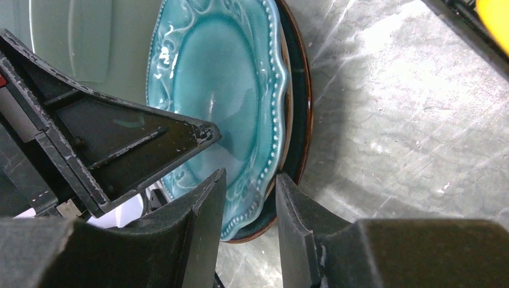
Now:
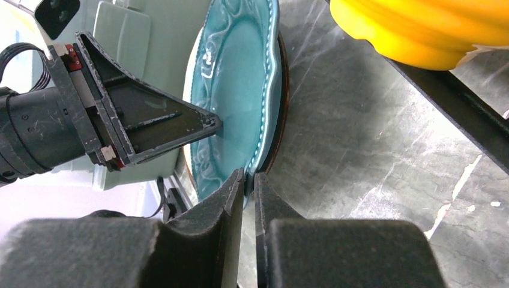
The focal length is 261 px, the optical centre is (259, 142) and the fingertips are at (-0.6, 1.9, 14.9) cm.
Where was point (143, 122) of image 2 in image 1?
[115, 154]
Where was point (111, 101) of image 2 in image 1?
[62, 131]
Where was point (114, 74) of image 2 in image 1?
[61, 88]
